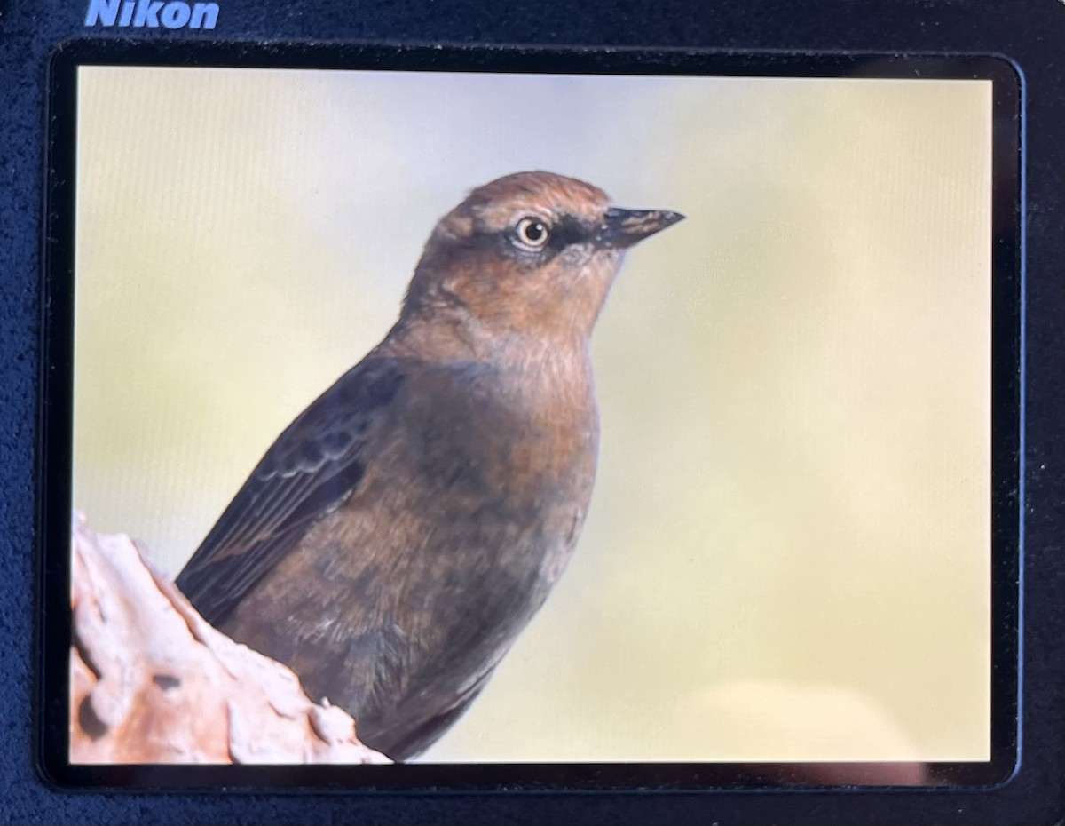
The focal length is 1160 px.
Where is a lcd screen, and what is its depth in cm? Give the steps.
Pixel: (698, 389)
Endpoints: (73, 277), (1005, 501)
Size in the image = √((1005 − 73)² + (501 − 277)²) = 959 px
Real size ≈ 6.8 cm
Depth = focal length × real size ÷ size in the image = 1160 × 6.8 ÷ 959 = 8.2 cm
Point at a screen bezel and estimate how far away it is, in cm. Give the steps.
Pixel: (522, 771)
Endpoints: (44, 427), (1013, 405)
Size in the image = √((1013 − 44)² + (427 − 405)²) = 969 px
Real size ≈ 6.9 cm
Depth = focal length × real size ÷ size in the image = 1160 × 6.9 ÷ 969 = 8.3 cm
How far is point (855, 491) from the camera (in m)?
0.083
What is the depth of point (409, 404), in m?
0.081
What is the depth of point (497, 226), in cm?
8.2
